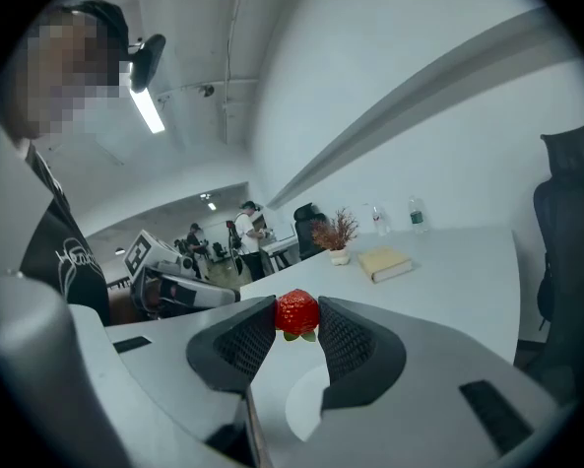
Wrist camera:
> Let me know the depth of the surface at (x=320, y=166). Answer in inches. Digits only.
52.0
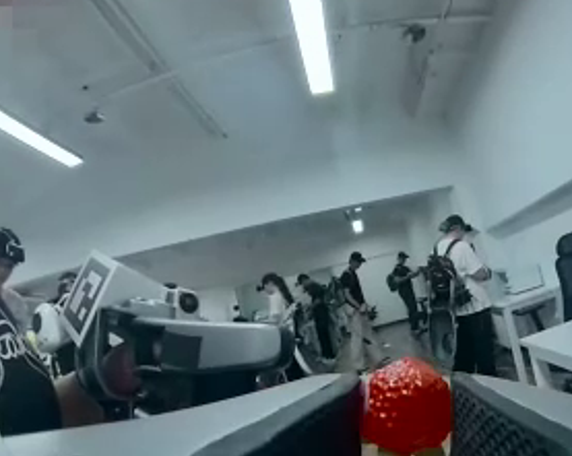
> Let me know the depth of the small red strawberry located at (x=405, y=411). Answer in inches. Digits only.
3.5
